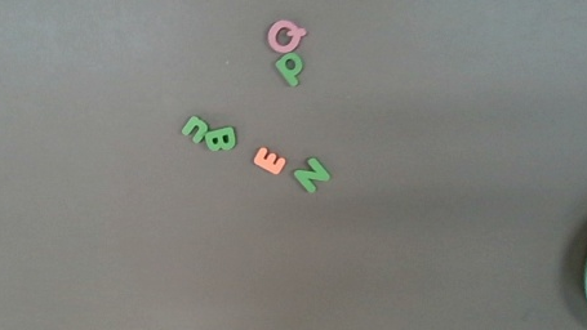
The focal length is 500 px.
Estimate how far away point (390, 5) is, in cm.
51.8
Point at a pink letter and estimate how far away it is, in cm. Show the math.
Position in the image: (281, 25)
Endpoints: (271, 26), (297, 45)
Size in the image = √((297 − 271)² + (45 − 26)²) = 32 px
Physical size ≈ 3.4 cm
Depth = focal length × physical size / size in the image = 500 × 3.4 / 32 = 53.1 cm
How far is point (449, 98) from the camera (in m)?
0.541
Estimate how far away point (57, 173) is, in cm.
58.0
